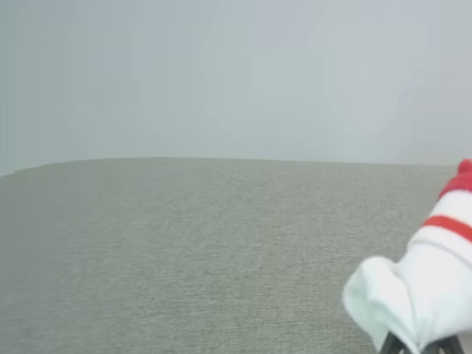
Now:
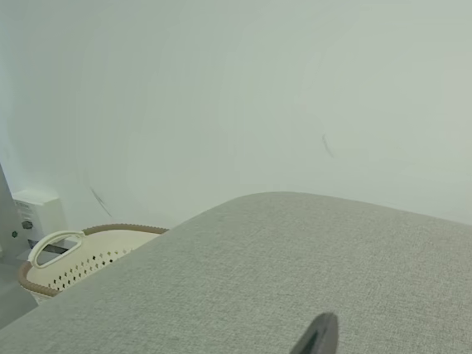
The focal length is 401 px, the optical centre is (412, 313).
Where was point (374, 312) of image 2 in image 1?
[146, 313]
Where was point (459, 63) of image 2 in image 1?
out of view
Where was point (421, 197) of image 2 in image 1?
[244, 139]
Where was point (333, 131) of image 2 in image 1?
[102, 72]
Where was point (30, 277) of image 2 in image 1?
out of view
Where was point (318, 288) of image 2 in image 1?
[60, 297]
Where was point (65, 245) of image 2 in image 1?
out of view
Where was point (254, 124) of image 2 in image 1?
out of view
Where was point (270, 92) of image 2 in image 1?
out of view
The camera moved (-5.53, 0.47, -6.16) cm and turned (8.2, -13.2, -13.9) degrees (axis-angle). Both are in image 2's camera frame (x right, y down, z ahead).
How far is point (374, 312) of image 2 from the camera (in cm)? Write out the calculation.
Match in image 1: (146, 313)
Lens distortion: too large to triangulate
Depth by eye ≈ 27.4 cm
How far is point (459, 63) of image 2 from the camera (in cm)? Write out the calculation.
Match in image 1: out of view, so can't triangulate
Depth by eye ≈ 53.6 cm
